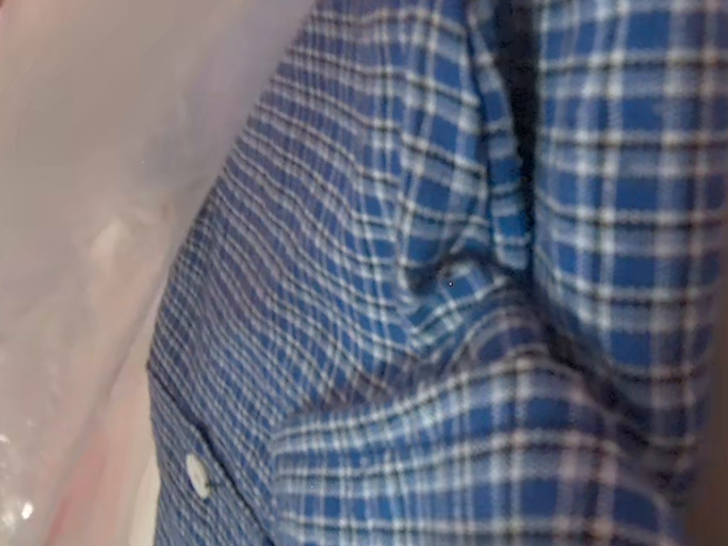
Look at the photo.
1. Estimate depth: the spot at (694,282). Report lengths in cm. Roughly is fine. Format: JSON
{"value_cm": 7}
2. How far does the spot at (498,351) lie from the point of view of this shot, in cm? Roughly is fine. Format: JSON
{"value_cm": 8}
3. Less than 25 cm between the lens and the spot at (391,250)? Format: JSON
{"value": true}
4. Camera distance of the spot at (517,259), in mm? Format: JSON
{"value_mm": 87}
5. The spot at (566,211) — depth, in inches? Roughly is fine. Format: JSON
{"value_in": 3}
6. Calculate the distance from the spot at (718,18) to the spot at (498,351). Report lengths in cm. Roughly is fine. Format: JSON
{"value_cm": 4}
